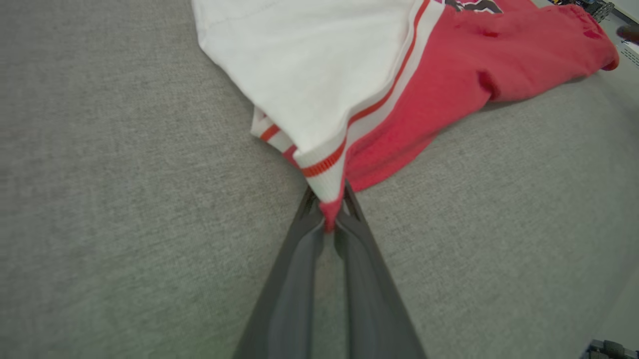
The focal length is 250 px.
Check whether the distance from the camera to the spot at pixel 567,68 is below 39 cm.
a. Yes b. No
a.
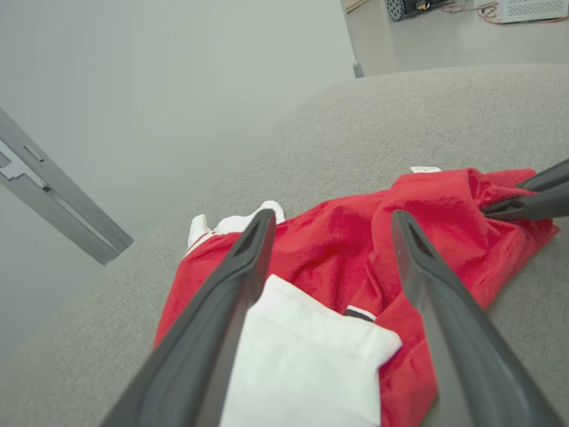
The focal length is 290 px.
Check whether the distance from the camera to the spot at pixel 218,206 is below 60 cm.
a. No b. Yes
b.
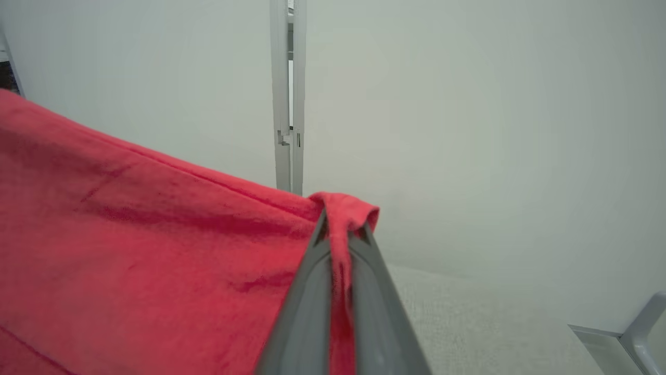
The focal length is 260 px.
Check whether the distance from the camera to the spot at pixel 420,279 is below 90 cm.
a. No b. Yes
b.
